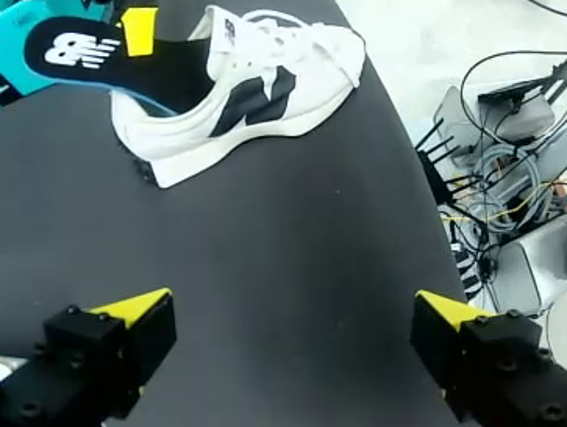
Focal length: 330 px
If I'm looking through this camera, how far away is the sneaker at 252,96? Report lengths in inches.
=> 11.3 in or so.
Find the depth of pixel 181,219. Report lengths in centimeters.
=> I'd estimate 31.9 cm.
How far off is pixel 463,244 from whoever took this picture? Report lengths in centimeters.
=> Estimated at 89.7 cm.
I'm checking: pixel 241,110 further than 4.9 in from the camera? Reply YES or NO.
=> YES.
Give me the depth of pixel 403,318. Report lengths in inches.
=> That's 11.2 in.
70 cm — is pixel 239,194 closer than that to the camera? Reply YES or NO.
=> YES.
